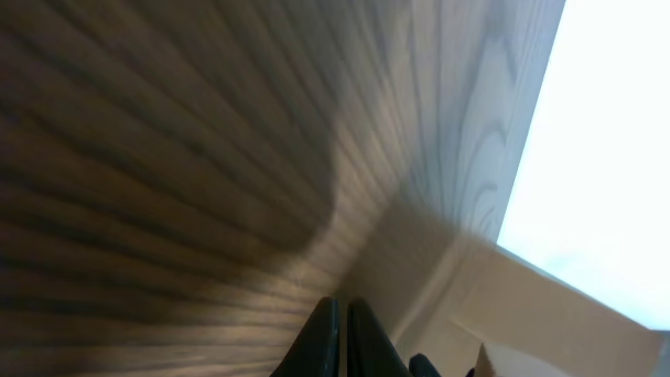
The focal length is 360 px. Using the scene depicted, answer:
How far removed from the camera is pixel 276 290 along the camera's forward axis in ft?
0.359

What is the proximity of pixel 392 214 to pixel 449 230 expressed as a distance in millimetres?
146

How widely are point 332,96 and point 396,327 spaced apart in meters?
0.281

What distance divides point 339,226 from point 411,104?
0.048 metres

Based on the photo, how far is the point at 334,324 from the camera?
0.079 metres

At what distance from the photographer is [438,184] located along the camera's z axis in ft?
0.637

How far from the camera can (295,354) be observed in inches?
2.50

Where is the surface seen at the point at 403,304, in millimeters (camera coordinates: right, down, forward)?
(57, 95, 292)

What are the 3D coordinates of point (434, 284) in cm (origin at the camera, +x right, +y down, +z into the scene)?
(10.7, 10.3, 38.0)

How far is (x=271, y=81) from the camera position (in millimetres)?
68

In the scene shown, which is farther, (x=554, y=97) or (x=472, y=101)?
(x=554, y=97)

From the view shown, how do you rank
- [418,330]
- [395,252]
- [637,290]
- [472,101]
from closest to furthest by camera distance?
[472,101], [395,252], [418,330], [637,290]

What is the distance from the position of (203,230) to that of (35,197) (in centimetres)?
3.0

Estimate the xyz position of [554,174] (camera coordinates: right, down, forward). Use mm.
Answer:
(274, -17, 439)

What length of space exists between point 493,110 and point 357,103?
149 mm

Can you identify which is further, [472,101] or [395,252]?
[395,252]

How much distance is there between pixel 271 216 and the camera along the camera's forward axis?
0.291 feet

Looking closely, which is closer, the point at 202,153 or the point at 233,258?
the point at 202,153

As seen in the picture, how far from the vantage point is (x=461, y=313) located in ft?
2.954

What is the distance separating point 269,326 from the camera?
0.385 ft

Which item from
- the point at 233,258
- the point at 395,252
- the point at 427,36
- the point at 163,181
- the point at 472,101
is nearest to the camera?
the point at 163,181

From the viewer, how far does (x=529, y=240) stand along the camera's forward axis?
0.727m

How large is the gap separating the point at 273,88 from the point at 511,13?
0.443 feet
